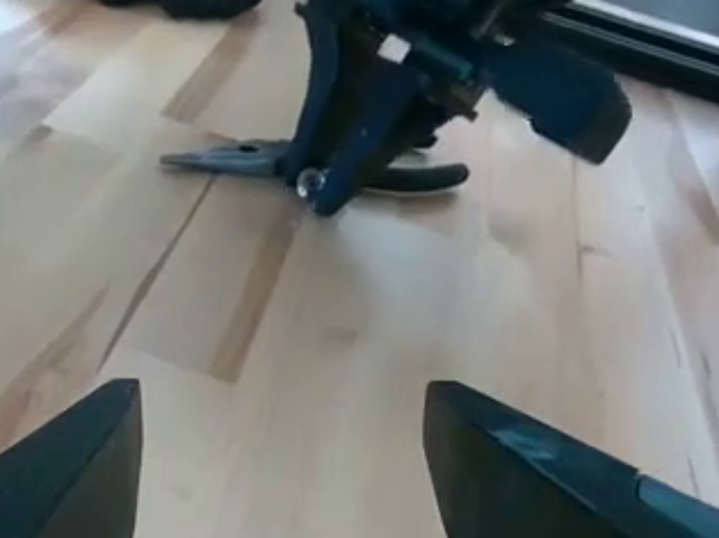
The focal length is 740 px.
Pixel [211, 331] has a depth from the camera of 26.3 cm.
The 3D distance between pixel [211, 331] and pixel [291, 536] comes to 8.2 cm.
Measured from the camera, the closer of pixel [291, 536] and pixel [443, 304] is pixel [291, 536].
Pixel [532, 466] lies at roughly 8.1 cm from the camera.
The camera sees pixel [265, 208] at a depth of 33.2 cm.
